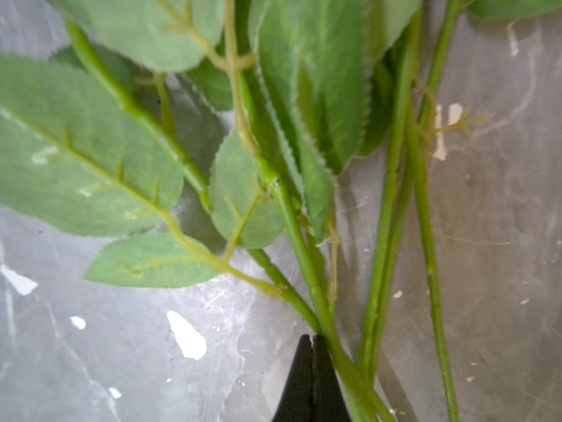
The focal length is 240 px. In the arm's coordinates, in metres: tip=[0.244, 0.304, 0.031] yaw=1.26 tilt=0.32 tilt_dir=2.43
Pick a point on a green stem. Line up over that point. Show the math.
Green stem: pixel (385, 216)
Where the gripper would land: (305, 325)
Gap right in the picture ≈ 0.038 m
Gap up in the picture ≈ 0.046 m
Picture right, in the arm's axes = (cos(yaw), sin(yaw)) = (cos(1.26), sin(1.26)) = (0.306, 0.952)
Picture up, in the arm's axes = (-sin(yaw), cos(yaw)) = (-0.952, 0.306)
Move = gap right × picture right + gap up × picture up = 0.038 × (0.306, 0.952) + 0.046 × (-0.952, 0.306) = (-0.032, 0.050) m
New position = tip + move = (0.244, 0.304) + (-0.032, 0.050) = (0.212, 0.354) m
Distance to move = √((-0.032)² + 0.050²) = 0.059 m
Lined up before the move (within 0.02 m)? 0.059 ≥ 0.02, so no
